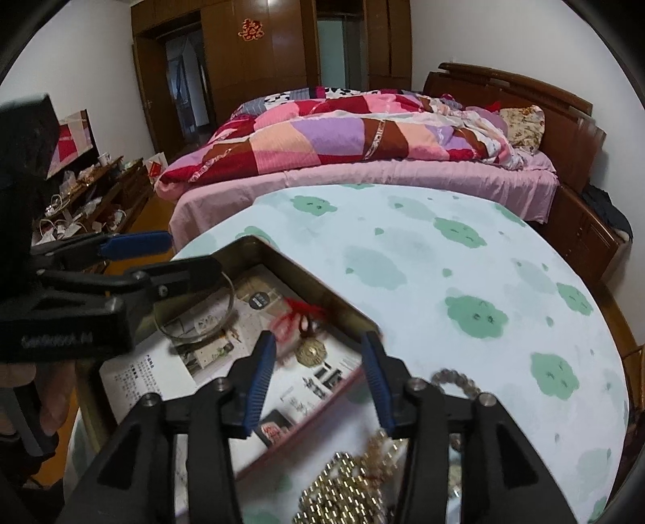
Can you tell how far the surface at x=269, y=184 is from the camera?
(a) 47.7 cm
(b) 74.0 cm
(b) 74.0 cm
Depth check: which is nearer the camera, the surface at x=441, y=123 or the surface at x=400, y=88?
(a) the surface at x=441, y=123
(b) the surface at x=400, y=88
(a) the surface at x=441, y=123
Tell me the distance from the viewpoint to the surface at x=175, y=127.
(a) 545.2 cm
(b) 287.2 cm
(b) 287.2 cm
What is the depth value of the surface at x=520, y=292?
(a) 19.4 cm
(b) 9.7 cm
(c) 13.7 cm
(a) 19.4 cm
Would you say the surface at x=163, y=325 lies more than 7.6 cm from where the camera is?
(a) No
(b) Yes
(b) Yes
depth from camera for the surface at x=251, y=384
(a) 21.6 cm
(b) 12.7 cm
(c) 7.4 cm
(c) 7.4 cm
Can you measure the surface at x=175, y=127 to the surface at x=441, y=123?
(a) 1407.3 cm
(b) 372.4 cm
(c) 723.9 cm
(d) 191.6 cm
(b) 372.4 cm
